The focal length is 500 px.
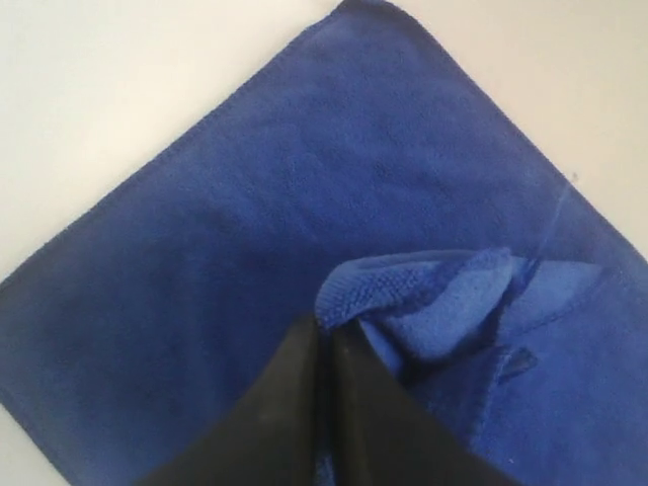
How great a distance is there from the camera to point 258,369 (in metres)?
0.245

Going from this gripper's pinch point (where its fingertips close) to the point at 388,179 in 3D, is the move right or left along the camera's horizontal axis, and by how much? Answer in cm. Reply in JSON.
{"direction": "right", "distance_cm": 3.6}

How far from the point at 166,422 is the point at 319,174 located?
14.2 cm

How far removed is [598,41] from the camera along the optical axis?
29.4 cm

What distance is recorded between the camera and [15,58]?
0.267m

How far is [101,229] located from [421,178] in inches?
6.59

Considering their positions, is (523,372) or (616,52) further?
(616,52)

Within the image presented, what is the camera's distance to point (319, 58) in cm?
27.8

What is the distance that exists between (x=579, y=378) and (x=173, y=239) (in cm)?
21.4

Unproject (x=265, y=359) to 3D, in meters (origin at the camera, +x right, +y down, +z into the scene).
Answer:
(-0.028, 0.068, 0.246)

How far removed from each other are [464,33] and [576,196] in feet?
0.365

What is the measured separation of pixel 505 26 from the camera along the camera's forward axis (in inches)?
11.48

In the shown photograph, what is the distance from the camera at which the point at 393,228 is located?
0.864 feet

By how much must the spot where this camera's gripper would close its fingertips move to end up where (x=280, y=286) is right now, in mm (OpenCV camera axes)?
(-21, 1, 133)

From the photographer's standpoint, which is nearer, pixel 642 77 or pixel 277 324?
pixel 277 324

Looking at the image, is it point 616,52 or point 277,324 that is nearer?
point 277,324

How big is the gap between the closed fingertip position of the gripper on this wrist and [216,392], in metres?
0.140

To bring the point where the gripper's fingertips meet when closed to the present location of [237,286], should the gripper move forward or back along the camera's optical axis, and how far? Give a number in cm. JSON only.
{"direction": "forward", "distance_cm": 13.0}

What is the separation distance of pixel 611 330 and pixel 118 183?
0.866 ft

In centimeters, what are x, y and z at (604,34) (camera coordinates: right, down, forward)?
(16.5, -10.9, 29.5)

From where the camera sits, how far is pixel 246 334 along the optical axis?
247 mm

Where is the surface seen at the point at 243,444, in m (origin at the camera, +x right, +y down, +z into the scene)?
(-0.011, 0.030, 0.067)

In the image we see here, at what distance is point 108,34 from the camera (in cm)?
27.3

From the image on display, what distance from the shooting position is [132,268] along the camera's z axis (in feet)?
0.817

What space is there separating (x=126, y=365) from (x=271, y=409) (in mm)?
189
